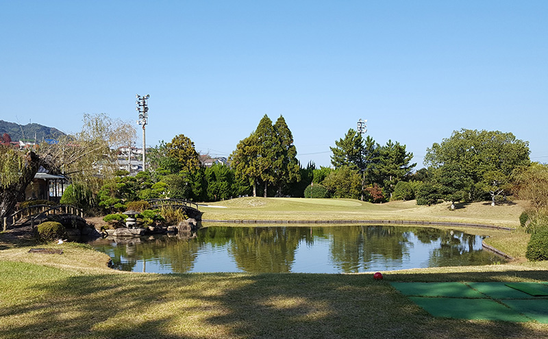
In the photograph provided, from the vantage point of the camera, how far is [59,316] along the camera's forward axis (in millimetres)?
5629

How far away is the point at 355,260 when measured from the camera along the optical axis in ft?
53.0

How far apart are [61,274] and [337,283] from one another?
551 centimetres

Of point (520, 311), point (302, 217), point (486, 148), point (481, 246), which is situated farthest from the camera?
point (486, 148)

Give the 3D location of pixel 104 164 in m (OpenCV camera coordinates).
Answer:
(-9.62, -0.27, 24.31)

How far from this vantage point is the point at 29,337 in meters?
4.85

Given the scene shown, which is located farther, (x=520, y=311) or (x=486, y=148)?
(x=486, y=148)

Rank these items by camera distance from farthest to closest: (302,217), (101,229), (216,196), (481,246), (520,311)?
(216,196) → (302,217) → (101,229) → (481,246) → (520,311)

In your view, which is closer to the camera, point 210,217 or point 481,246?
point 481,246

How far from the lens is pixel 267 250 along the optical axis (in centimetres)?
1895

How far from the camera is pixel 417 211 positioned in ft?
114

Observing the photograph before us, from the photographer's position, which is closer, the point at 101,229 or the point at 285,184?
the point at 101,229

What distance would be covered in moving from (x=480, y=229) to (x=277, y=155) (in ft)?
76.0

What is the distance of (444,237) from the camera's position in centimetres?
2322

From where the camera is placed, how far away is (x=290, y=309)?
586 cm

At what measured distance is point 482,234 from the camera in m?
23.8

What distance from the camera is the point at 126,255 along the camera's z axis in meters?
17.7

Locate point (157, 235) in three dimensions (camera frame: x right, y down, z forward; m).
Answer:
(-6.75, 3.80, 24.77)

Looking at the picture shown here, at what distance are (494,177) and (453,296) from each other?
30262mm

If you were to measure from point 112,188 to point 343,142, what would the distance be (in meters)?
31.3

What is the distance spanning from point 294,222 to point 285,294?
74.1 feet

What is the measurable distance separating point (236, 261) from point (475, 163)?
2746 centimetres

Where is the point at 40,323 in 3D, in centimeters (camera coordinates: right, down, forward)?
(-292, 193, 536)
